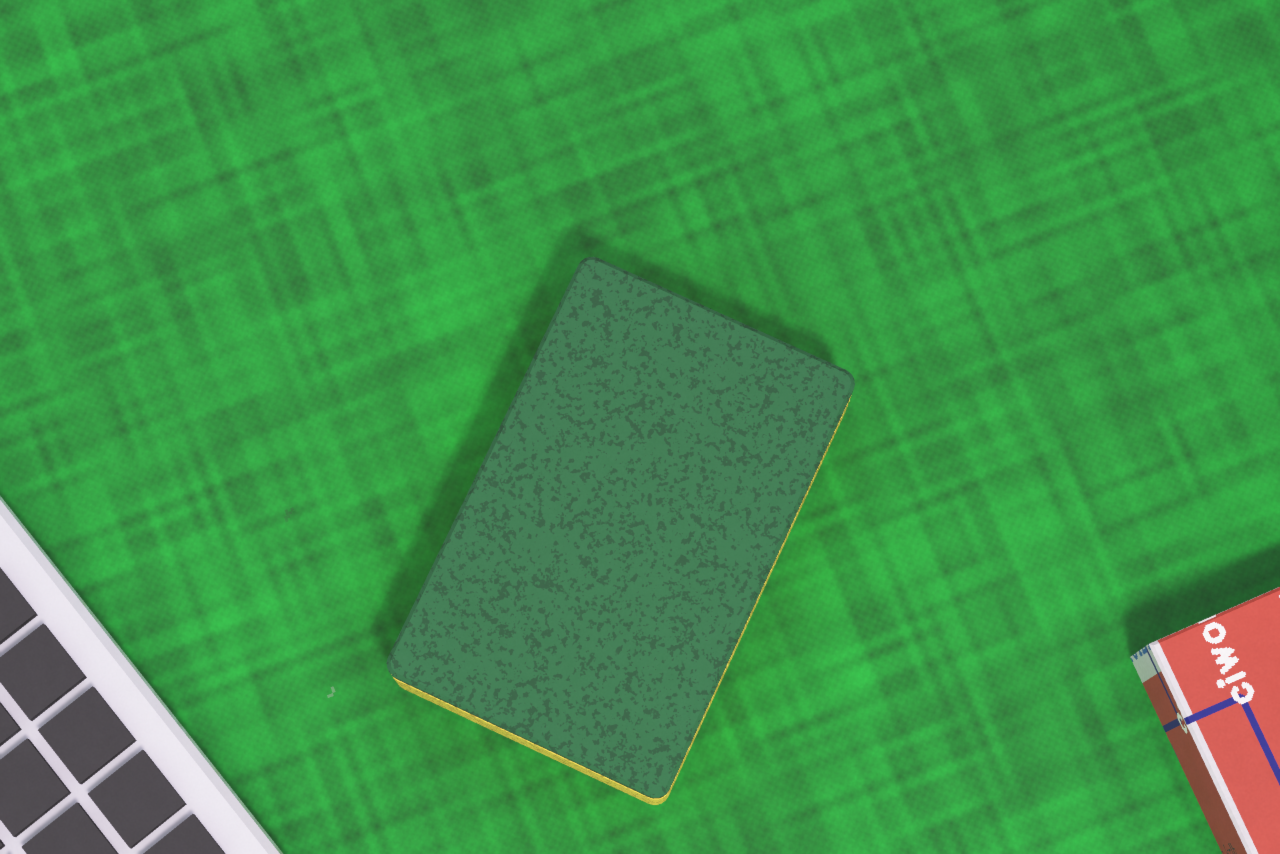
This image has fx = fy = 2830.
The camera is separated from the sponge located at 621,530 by 65.3 centimetres.
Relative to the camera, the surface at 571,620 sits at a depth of 64.9 centimetres.
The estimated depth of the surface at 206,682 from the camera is 67.3 centimetres.
